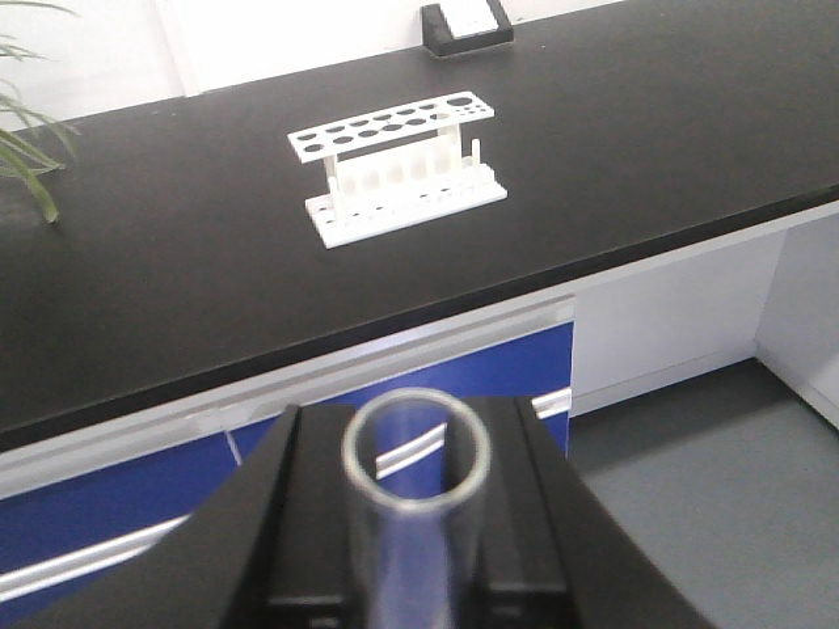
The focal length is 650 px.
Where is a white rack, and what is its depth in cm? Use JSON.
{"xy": [386, 190], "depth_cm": 74.1}
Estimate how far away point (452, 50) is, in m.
1.147
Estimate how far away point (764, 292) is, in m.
1.410
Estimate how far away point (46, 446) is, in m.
0.553
